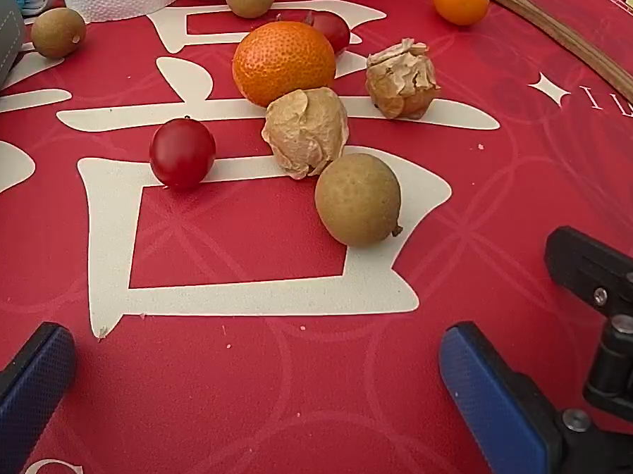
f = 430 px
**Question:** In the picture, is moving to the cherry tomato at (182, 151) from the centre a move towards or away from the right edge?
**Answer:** away from

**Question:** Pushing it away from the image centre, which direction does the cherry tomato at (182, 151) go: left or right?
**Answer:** left

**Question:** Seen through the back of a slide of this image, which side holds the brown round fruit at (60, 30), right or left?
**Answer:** right

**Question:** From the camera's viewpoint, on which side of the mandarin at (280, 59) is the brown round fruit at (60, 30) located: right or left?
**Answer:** left

